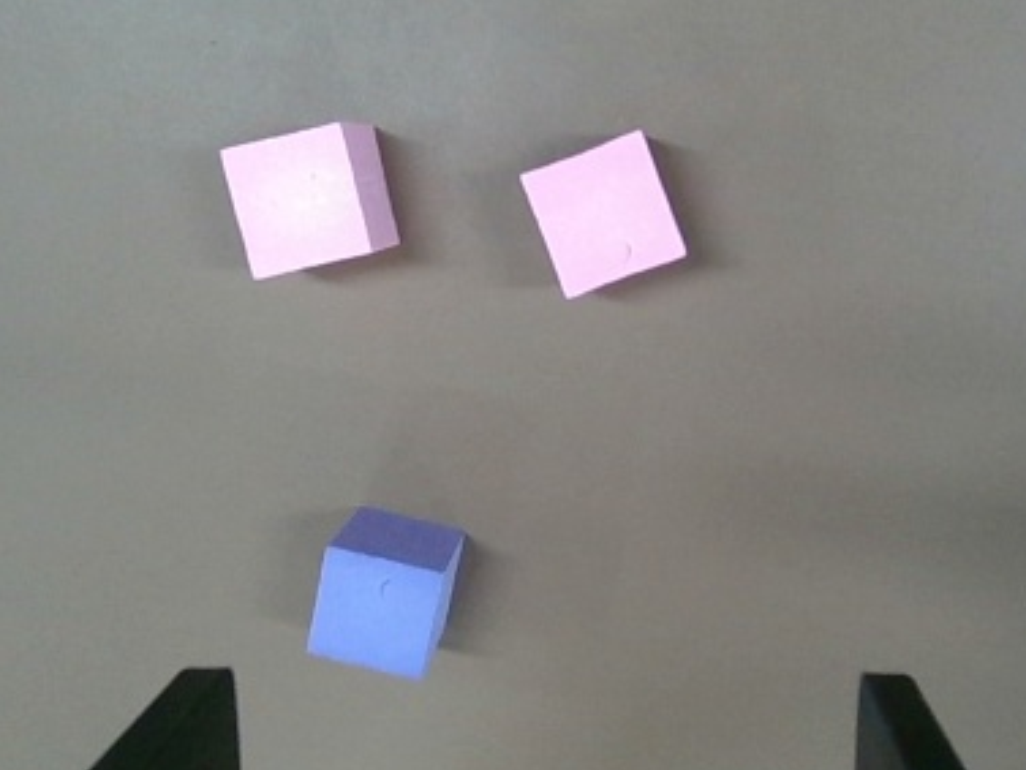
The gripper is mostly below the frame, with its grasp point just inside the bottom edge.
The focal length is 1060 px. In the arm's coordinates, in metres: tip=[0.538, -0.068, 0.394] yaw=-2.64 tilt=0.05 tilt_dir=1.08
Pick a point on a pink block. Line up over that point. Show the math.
Pink block: pixel (600, 202)
Going straight down, the gripper lands at: (625, 365)
Gap right in the picture: about -0.009 m
Gap up in the picture: about 0.086 m
Picture right, in the arm's axes = (cos(yaw), sin(yaw)) = (cos(-2.64), sin(-2.64)) = (-0.877, -0.481)
Picture up, in the arm's axes = (-sin(yaw), cos(yaw)) = (0.481, -0.877)
Move = gap right * picture right + gap up * picture up = -0.009 * (-0.877, -0.481) + 0.086 * (0.481, -0.877) = (0.049, -0.071) m
Goal = tip + move = (0.538, -0.068) + (0.049, -0.071) = (0.587, -0.139) m
Distance to move = sqrt(0.049^2 + (-0.071)^2) = 0.086 m
Lined up to begin with (within 0.02 m)? 0.086 >= 0.02, so no
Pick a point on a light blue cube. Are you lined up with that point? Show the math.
Light blue cube: pixel (390, 567)
Going straight down, the gripper lands at: (625, 365)
Gap right in the picture: about -0.117 m
Gap up in the picture: about -0.092 m
Picture right, in the arm's axes = (cos(yaw), sin(yaw)) = (cos(-2.64), sin(-2.64)) = (-0.877, -0.481)
Picture up, in the arm's axes = (-sin(yaw), cos(yaw)) = (0.481, -0.877)
Move = gap right * picture right + gap up * picture up = -0.117 * (-0.877, -0.481) + (-0.092) * (0.481, -0.877) = (0.058, 0.137) m
Goal = tip + move = (0.538, -0.068) + (0.058, 0.137) = (0.596, 0.069) m
Distance to move = sqrt(0.058^2 + 0.137^2) = 0.149 m
Lined up (within 0.02 m)? 0.149 >= 0.02, so no
